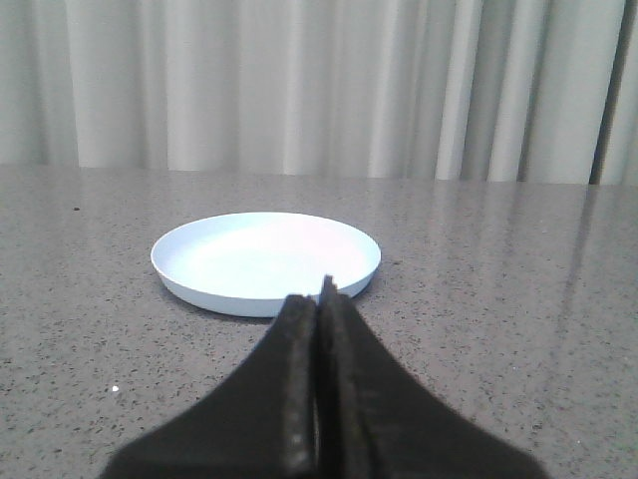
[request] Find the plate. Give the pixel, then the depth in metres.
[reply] [265, 261], 0.424m
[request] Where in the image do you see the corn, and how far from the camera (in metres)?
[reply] Not in view.
